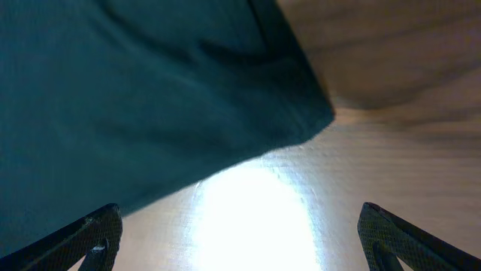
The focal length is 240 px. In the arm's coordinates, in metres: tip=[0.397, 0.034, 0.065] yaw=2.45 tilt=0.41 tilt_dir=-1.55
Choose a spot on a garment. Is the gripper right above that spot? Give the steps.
Garment: at (158, 89)
Where the gripper would land: (268, 173)
Gap right in the image ≈ -0.083 m
Gap up in the image ≈ 0.057 m
Image right, in the arm's axes = (cos(yaw), sin(yaw)) = (cos(2.45), sin(2.45)) = (-0.770, 0.638)
Image up, in the arm's axes = (-sin(yaw), cos(yaw)) = (-0.638, -0.770)
Move = gap right · image right + gap up · image up = -0.083 · (-0.770, 0.638) + 0.057 · (-0.638, -0.770) = (0.028, -0.097) m
Goal = tip + move = (0.397, 0.034) + (0.028, -0.097) = (0.425, -0.063) m
Distance to move = √(0.028² + (-0.097)²) = 0.101 m
Lined up (within 0.02 m)? 0.101 ≥ 0.02, so no
